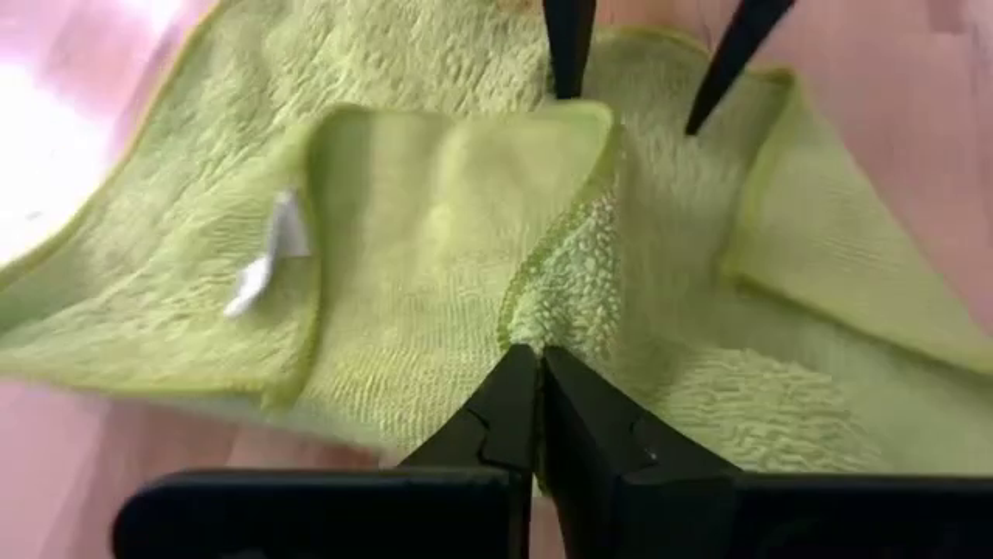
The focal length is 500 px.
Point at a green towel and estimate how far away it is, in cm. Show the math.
Location: (518, 219)
Opposite edges: (84, 207), (912, 250)
Apparent span = sqrt((912 - 84)**2 + (250 - 207)**2) = 829 px
True span ~ 26.2 cm
Distance from the camera = focal length * true span / apparent span = 500 * 26.2 / 829 = 15.8 cm
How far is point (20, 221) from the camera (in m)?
0.170
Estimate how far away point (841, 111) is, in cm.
16.9
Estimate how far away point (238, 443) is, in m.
0.144
